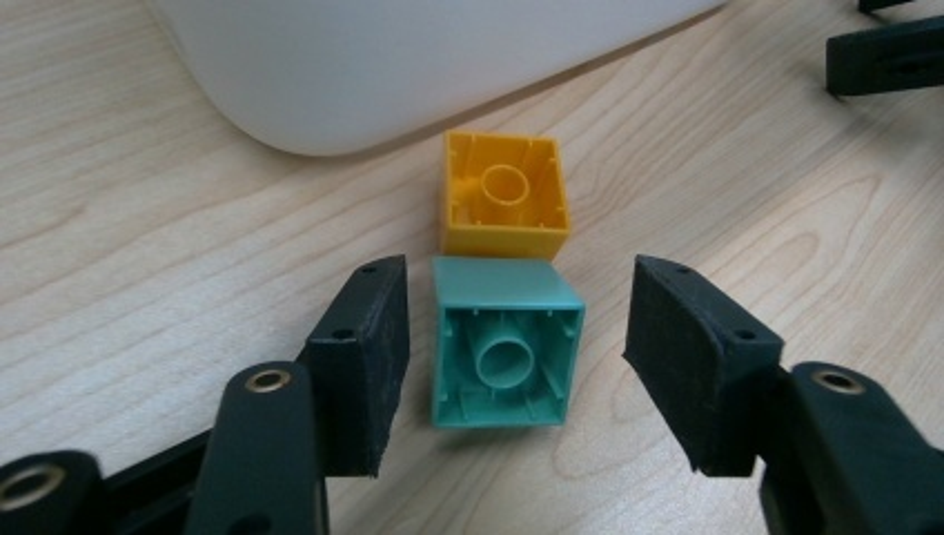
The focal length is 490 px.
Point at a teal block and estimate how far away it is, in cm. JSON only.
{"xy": [508, 308], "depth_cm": 10.2}
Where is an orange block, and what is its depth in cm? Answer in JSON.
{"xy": [506, 217], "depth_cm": 12.6}
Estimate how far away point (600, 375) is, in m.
0.131
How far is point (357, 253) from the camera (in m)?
0.136
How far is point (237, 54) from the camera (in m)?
0.104
